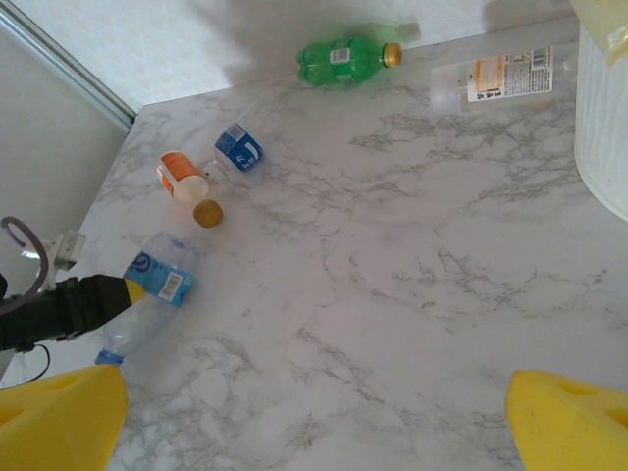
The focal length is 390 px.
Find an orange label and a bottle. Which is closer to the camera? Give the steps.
Orange label: at (178, 164), depth ≈ 59.9 cm
Bottle: at (349, 59), depth ≈ 54.4 cm
Depths: 54.4 < 59.9
Answer: bottle
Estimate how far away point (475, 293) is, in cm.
38.1
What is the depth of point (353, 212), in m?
0.488
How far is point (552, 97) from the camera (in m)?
0.429
